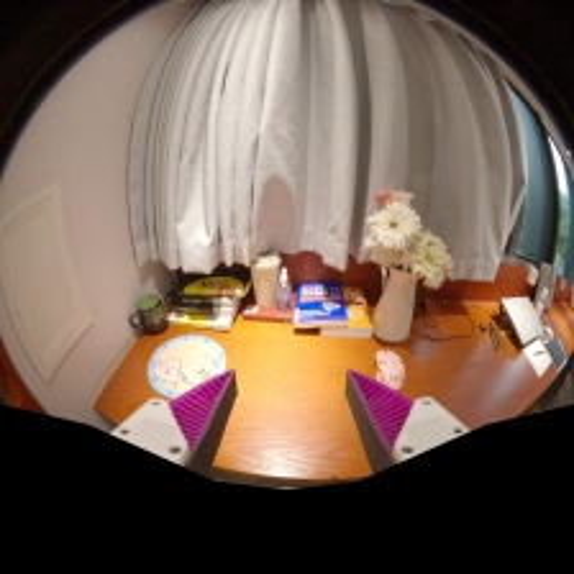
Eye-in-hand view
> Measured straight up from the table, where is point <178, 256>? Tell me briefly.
Its height is 22.8cm.
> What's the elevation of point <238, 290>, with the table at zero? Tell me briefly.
Its height is 9.4cm.
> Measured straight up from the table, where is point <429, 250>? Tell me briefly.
Its height is 28.2cm.
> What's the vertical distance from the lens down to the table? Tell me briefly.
The camera is at 42.6cm.
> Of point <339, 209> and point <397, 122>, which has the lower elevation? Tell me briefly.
It's point <339, 209>.
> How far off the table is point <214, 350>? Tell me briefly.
It's 0.0cm up.
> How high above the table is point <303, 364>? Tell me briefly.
It's 0.0cm up.
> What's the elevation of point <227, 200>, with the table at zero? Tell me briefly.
Its height is 35.5cm.
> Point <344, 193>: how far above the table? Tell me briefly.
Its height is 37.0cm.
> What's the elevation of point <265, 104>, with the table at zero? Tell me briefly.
It's 59.3cm up.
